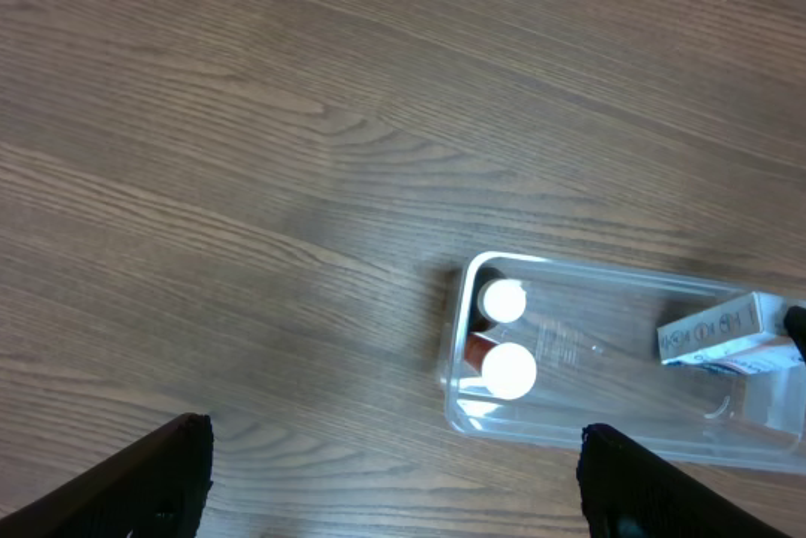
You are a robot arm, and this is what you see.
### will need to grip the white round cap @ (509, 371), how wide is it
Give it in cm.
About 3.4 centimeters

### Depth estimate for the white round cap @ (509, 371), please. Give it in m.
About 0.298 meters

